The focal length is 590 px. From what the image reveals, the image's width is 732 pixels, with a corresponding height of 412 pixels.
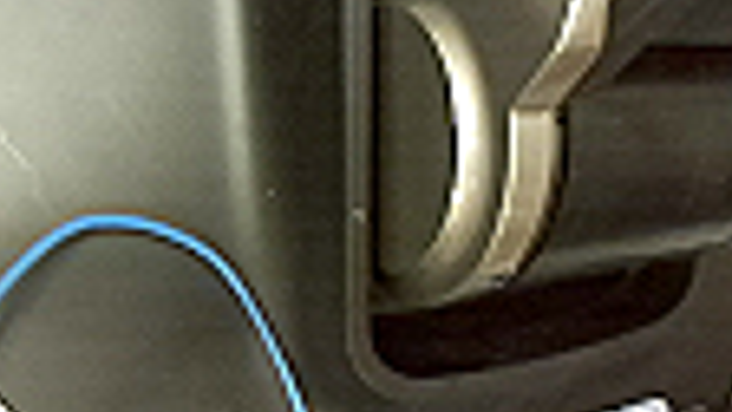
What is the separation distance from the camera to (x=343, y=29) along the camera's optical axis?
207 mm

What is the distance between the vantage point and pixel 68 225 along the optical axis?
20.1 cm

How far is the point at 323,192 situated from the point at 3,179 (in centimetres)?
11.4

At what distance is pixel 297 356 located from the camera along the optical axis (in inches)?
9.55

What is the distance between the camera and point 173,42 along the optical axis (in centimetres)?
21.7

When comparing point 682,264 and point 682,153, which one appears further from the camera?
point 682,264

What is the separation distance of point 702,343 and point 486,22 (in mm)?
296

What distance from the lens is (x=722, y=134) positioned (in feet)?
0.720

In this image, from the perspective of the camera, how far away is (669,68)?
0.673 feet

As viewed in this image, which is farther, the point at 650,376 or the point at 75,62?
the point at 650,376

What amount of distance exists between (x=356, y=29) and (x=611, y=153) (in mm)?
93

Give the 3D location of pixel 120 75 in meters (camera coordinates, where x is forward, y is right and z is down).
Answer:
(0.209, -0.090, -0.048)

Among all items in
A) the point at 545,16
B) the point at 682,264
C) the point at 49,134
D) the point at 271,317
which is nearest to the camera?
the point at 545,16

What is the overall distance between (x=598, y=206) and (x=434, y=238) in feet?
0.175

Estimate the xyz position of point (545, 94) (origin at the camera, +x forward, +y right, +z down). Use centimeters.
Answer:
(17.7, 5.1, -3.2)

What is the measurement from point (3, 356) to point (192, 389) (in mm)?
70

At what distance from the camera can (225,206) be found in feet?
0.756

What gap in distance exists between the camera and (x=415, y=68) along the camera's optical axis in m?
0.198

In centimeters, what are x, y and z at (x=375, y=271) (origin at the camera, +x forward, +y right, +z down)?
(23.3, 0.3, 2.6)

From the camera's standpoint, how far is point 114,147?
209 mm

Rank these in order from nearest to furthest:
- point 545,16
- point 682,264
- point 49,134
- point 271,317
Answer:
point 545,16 < point 49,134 < point 271,317 < point 682,264

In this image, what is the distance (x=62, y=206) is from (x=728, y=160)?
240 millimetres
